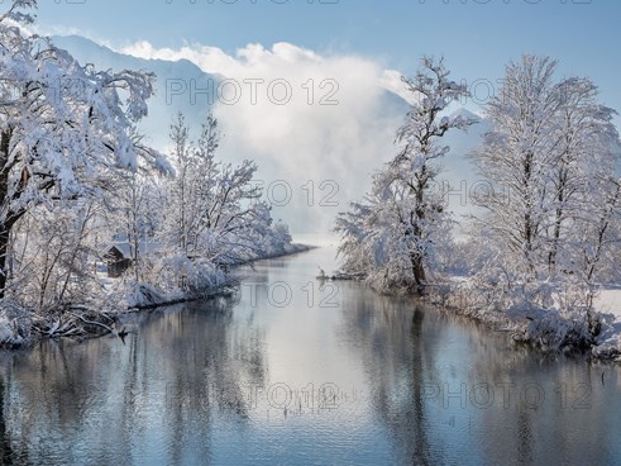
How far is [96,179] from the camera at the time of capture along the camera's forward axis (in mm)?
22145

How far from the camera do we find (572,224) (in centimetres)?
3041

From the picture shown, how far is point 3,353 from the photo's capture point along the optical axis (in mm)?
19031

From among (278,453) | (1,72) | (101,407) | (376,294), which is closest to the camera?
(278,453)

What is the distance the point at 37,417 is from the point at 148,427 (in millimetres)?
2626

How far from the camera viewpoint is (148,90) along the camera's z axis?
2267cm

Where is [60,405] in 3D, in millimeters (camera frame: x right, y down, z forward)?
(-6014, 4146, 13631)

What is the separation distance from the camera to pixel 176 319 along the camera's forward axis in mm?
29215

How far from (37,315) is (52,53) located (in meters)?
9.98

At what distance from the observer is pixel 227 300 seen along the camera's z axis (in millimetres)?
38736

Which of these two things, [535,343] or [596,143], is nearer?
[535,343]

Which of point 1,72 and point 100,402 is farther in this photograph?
point 1,72

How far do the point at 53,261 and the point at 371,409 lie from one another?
15.1m

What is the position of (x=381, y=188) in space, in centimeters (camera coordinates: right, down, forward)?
(490, -312, 4005)

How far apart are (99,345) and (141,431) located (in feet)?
35.1

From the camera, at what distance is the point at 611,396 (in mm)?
15599

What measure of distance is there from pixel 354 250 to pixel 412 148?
15.9 metres

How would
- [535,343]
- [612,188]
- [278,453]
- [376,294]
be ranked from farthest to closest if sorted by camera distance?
[376,294], [612,188], [535,343], [278,453]

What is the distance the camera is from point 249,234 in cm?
4947

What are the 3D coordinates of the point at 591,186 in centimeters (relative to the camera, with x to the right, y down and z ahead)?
(1381, -228, 2882)

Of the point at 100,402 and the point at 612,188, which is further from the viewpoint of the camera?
the point at 612,188

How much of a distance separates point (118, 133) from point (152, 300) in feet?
50.9

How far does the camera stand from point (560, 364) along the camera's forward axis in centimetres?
1978
